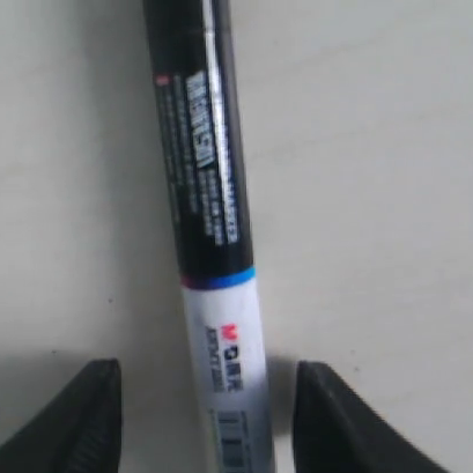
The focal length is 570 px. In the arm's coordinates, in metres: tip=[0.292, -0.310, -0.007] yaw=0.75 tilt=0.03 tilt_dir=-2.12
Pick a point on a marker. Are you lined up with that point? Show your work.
Marker: pixel (216, 253)
Going straight down, the gripper lands at: (215, 403)
Error right in the picture ≈ 0.000 m
Error up in the picture ≈ 0.037 m
Picture right, in the arm's axes = (cos(yaw), sin(yaw)) = (cos(0.75), sin(0.75)) = (0.732, 0.682)
Picture up, in the arm's axes = (-sin(yaw), cos(yaw)) = (-0.682, 0.732)
Move = error right × picture right + error up × picture up = 0.000 × (0.732, 0.682) + 0.037 × (-0.682, 0.732) = (-0.025, 0.027) m
New position = tip + move = (0.292, -0.310) + (-0.025, 0.027) = (0.267, -0.283) m
Distance to move = √((-0.025)² + 0.027²) = 0.037 m
Lined up (within 0.02 m)? 0.037 ≥ 0.02, so no
